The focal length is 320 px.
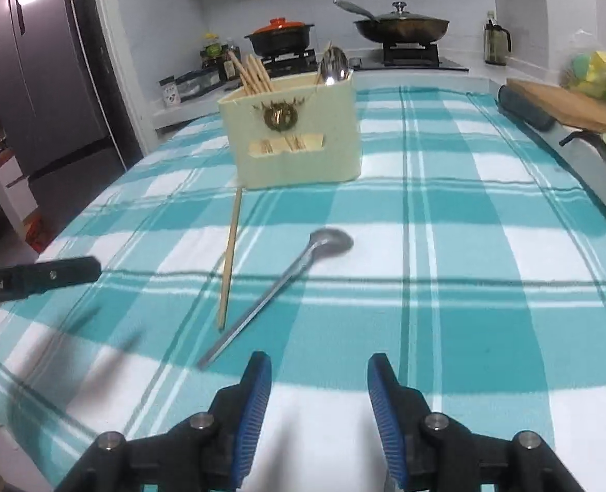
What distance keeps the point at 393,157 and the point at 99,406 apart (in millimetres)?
439

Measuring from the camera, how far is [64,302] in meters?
0.30

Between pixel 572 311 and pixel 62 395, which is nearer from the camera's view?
pixel 572 311

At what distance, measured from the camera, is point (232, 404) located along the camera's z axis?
0.08m

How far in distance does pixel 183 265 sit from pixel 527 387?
31.4 cm

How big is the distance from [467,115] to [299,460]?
0.65 metres

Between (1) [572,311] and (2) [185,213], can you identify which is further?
(2) [185,213]

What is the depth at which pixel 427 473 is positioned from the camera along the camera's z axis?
0.186 ft

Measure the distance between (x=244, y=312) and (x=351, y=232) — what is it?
12.6 cm

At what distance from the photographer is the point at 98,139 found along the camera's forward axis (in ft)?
3.14

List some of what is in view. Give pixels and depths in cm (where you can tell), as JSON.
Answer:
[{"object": "fridge", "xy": [48, 73]}, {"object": "box", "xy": [292, 136], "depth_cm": 35.6}]

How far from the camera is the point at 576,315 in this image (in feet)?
0.55

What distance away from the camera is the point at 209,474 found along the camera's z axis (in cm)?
5.9

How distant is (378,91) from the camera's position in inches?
29.21

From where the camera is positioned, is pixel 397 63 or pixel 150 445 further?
pixel 397 63

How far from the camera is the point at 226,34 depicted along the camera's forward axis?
1.21m

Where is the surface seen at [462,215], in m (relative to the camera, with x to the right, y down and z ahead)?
(0.159, -0.034, 0.291)

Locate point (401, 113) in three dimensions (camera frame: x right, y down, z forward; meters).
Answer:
(0.197, -0.275, 0.589)
